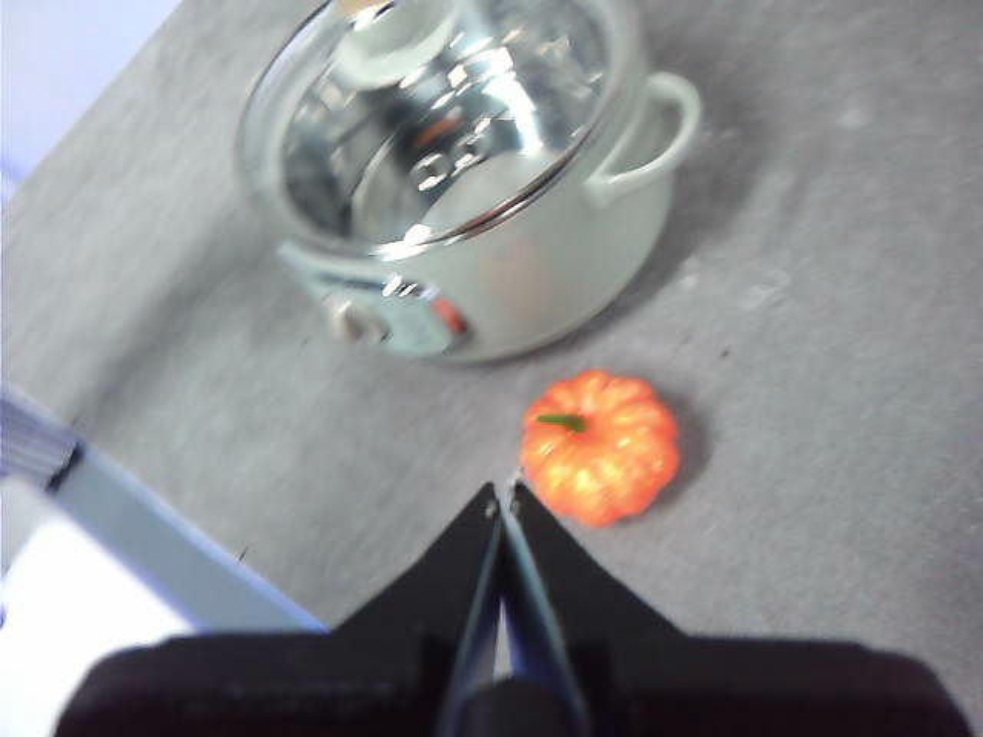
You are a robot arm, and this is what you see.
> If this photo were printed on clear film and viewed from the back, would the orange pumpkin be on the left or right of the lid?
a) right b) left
b)
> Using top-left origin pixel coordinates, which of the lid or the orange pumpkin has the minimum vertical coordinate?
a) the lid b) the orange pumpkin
a)
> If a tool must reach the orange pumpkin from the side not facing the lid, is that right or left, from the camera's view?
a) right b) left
a)
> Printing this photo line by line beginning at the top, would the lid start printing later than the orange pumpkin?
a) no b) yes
a)
